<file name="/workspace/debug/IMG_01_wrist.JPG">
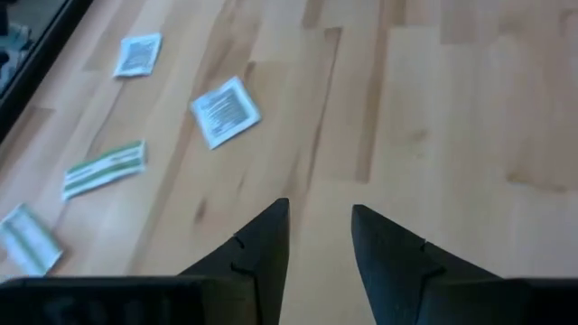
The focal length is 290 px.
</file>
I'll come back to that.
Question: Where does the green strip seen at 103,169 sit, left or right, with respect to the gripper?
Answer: Left.

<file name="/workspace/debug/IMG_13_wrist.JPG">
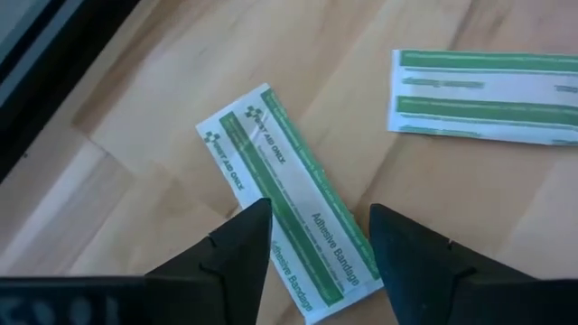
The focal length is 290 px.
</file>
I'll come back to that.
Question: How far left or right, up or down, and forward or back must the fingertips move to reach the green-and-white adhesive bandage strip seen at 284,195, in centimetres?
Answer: Left by 1.3 cm, up by 0.5 cm, forward by 0.8 cm.

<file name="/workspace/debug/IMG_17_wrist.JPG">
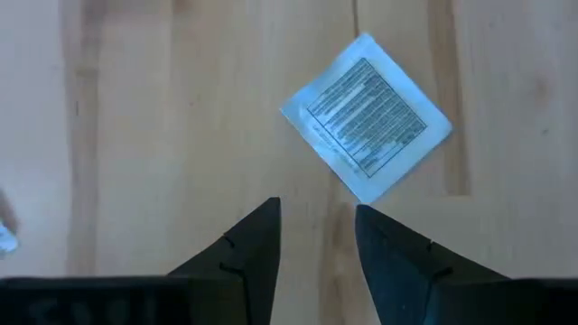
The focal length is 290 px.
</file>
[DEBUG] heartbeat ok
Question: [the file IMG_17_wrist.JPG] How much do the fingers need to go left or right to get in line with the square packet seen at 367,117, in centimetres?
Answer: Right by 2.3 cm.

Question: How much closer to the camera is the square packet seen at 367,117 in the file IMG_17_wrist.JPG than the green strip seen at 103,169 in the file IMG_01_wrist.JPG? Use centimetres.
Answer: 14.8 cm.

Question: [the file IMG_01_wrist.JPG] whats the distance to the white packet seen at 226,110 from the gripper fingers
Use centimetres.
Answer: 18.8 cm.

